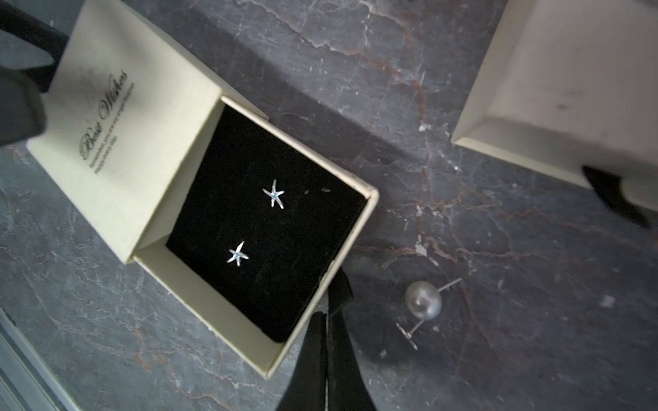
**How far are the pincers' tips from the drawer at pixel column 199, row 295 in meters? A rough figure will do. Leave out the unit.**
0.06

**aligned with the loose pearl stud at pixel column 423, row 302 within 0.02 m?**
nope

**Checking: how far is the loose pearl stud at pixel column 423, row 302 from my camera right now in meters? A rough figure will do. Leave out the unit.**
0.09

